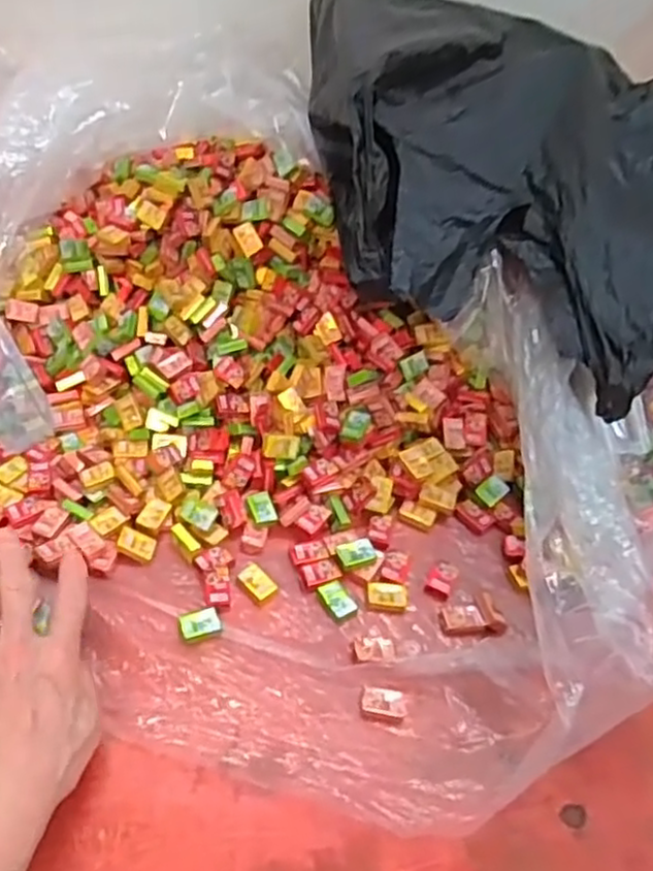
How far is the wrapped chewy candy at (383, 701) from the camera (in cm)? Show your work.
Opposite edges: (360, 700), (406, 708)
Actual span ≈ 2.8 cm
Apparent span = √((406 − 360)² + (708 − 700)²) = 47 px
Focal length ≈ 730 px
Distance = focal length × actual span ÷ apparent span = 730 × 2.8 ÷ 47 = 43.5 cm
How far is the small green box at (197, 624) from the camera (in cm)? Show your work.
Opposite edges: (178, 631), (219, 617)
Actual span ≈ 2.7 cm
Apparent span = √((219 − 178)² + (631 − 617)²) = 43 px
Distance = focal length × actual span ÷ apparent span = 730 × 2.7 ÷ 43 = 45.8 cm
